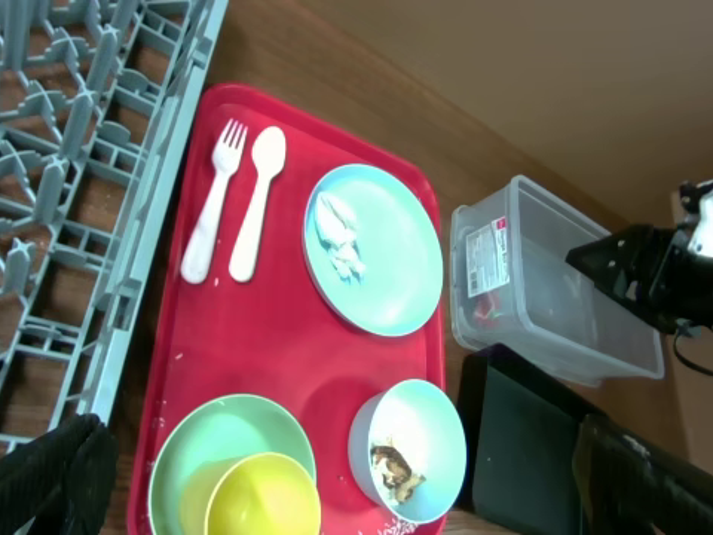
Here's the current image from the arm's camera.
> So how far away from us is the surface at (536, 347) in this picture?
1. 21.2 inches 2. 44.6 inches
1
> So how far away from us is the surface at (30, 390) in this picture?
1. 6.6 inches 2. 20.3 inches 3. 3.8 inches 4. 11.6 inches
4
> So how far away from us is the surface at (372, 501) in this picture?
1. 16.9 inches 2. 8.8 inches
1
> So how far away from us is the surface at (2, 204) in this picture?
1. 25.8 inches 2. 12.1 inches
2
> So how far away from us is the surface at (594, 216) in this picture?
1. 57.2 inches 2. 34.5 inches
2
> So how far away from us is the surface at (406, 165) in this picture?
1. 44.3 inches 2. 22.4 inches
2
